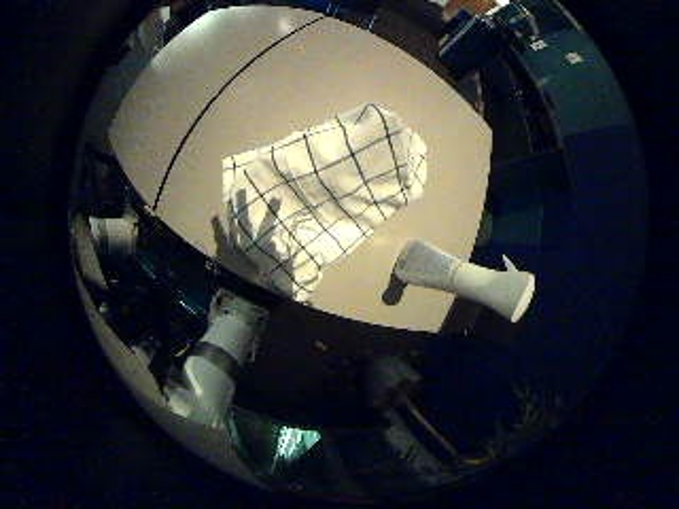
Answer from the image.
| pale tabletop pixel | (234, 107) |
